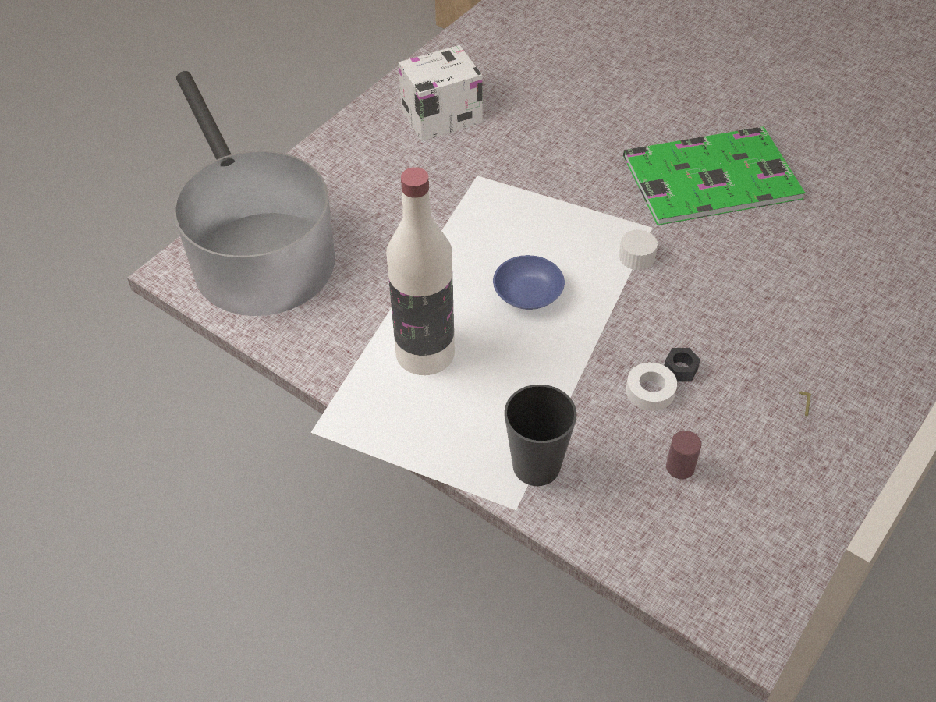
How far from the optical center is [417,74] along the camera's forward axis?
1.646 meters

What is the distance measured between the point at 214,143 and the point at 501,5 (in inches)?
25.51

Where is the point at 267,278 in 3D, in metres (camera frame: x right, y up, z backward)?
(-0.255, 0.092, -1.419)

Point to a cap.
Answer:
[638, 249]

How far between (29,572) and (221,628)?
1.311 feet

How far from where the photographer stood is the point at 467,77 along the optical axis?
164.0 centimetres

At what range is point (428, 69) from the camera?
1.653 m

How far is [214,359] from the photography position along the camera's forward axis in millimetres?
2442

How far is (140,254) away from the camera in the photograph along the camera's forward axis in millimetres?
2643

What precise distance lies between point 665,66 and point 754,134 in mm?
215

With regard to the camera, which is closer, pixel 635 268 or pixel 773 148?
pixel 635 268

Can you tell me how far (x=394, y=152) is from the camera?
65.95 inches

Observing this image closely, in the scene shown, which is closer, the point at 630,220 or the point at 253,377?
the point at 630,220

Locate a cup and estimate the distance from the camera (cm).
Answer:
(539, 423), 130.4 cm

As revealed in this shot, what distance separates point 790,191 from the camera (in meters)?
1.597

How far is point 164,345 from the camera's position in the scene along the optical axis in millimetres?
2468

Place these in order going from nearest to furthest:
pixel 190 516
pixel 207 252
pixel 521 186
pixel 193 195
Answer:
pixel 207 252, pixel 193 195, pixel 521 186, pixel 190 516

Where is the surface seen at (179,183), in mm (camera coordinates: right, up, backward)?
(-727, 421, -2798)

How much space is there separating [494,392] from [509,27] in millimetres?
768
